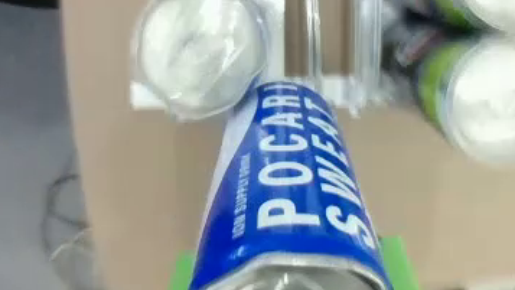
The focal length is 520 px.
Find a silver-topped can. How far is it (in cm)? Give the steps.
Position in the image: (491, 91)
Edge pixels: (462, 149), (483, 34)
Span in the image = sqrt((483 - 462)^2 + (149 - 34)^2) = 117 px
Actual span: about 4.8 cm
Distance from the camera = focal length * actual span / span in the image = 520 * 4.8 / 117 = 21.3 cm
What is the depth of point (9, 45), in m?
1.208
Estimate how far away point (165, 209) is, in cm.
36.6
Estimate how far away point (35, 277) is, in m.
1.338
